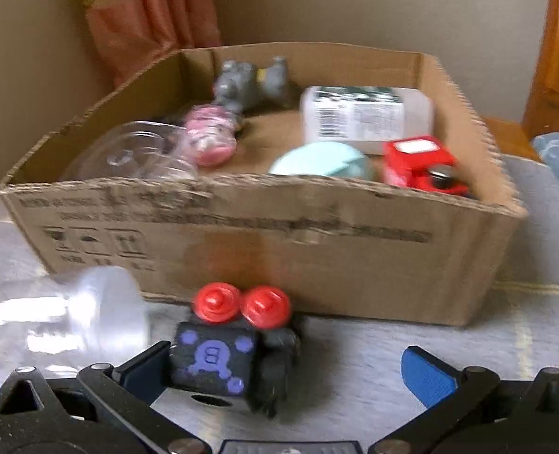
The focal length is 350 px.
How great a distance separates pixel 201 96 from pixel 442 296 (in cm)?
31.0

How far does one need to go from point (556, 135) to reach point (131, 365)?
749 millimetres

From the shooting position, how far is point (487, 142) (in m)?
0.142

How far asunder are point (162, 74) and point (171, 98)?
0.096 feet

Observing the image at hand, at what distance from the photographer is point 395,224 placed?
115mm

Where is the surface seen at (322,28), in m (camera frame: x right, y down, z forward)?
(0.097, -0.480, 0.739)

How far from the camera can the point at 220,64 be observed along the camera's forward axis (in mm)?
322

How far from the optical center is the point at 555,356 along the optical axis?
5.20 inches

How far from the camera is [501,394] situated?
0.068 meters

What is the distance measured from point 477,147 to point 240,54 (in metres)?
0.247

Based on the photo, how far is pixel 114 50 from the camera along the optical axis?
0.560 m

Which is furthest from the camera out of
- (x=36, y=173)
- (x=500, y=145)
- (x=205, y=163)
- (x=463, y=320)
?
(x=500, y=145)

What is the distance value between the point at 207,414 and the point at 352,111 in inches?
7.39

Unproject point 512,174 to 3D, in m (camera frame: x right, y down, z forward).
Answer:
(0.198, -0.051, 0.250)

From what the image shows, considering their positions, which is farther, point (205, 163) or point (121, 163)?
point (205, 163)

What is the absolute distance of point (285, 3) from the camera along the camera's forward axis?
71.4 centimetres

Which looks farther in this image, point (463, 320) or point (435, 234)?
point (463, 320)

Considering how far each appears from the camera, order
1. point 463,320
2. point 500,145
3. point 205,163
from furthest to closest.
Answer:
1. point 500,145
2. point 205,163
3. point 463,320

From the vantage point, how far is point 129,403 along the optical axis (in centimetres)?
6.6

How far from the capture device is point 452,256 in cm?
11.9

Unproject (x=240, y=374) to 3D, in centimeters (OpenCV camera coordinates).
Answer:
(-1.4, 5.2, 11.5)

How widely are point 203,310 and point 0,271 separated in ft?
0.644
